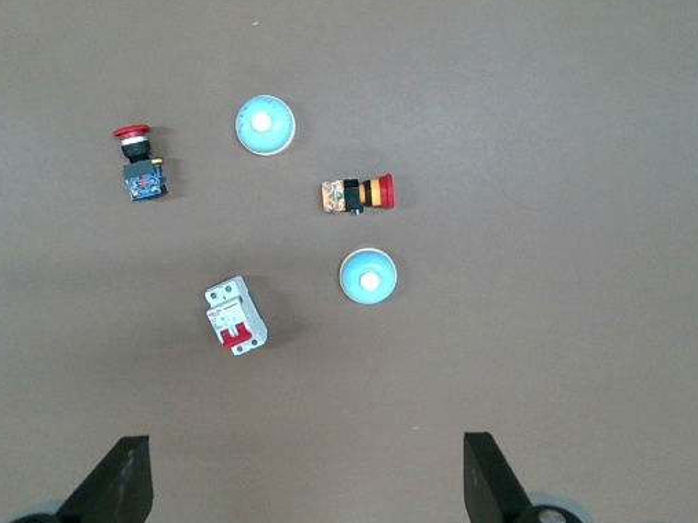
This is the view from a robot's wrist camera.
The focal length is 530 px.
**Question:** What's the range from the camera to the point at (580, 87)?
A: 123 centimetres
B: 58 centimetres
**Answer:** B

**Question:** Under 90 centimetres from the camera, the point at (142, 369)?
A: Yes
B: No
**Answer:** A

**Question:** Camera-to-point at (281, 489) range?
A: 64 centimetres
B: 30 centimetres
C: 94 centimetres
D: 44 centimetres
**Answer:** A

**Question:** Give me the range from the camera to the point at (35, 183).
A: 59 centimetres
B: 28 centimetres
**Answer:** A

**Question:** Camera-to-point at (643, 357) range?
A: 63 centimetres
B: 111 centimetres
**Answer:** A

